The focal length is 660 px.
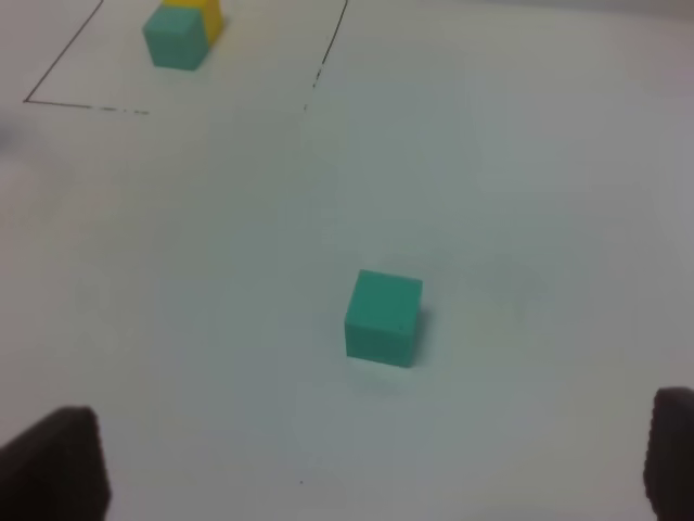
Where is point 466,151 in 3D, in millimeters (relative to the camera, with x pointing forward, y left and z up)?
(546, -97, 91)

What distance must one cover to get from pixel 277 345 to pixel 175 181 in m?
0.182

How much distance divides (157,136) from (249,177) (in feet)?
0.324

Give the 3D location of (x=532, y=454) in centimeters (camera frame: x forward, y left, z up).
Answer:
(37.8, -10.4, -10.9)

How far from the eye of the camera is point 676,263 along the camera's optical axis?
1.523 ft

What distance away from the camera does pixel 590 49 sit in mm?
634

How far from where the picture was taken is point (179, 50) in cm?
61.6

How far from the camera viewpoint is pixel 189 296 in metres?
0.456

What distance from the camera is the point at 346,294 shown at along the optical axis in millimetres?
453

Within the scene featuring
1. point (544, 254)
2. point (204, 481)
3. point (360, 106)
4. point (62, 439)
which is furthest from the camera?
point (360, 106)

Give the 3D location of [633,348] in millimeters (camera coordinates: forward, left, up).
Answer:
(421, -179, -55)

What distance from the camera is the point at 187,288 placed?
1.513 ft

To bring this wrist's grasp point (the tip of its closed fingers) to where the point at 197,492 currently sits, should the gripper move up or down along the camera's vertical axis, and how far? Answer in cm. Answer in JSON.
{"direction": "down", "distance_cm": 9.8}

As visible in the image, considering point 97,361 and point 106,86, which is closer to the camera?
point 97,361

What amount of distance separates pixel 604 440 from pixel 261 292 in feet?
0.768

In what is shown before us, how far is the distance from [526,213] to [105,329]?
1.020 ft

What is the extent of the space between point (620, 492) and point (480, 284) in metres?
0.154

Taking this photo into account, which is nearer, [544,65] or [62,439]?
[62,439]

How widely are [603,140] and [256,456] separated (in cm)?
37.7

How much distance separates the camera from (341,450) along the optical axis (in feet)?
1.253

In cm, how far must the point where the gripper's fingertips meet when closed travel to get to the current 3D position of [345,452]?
27.3

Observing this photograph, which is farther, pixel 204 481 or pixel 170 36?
pixel 170 36

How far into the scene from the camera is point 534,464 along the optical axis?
375 millimetres

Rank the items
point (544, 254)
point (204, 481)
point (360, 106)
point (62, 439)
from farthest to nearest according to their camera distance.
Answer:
point (360, 106)
point (544, 254)
point (204, 481)
point (62, 439)

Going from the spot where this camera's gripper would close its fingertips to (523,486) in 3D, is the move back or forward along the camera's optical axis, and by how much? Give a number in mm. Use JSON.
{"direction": "forward", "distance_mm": 246}

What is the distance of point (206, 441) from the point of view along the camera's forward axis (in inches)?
15.30

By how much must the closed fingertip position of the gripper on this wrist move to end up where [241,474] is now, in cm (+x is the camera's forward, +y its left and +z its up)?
(25.5, 6.4, -9.1)
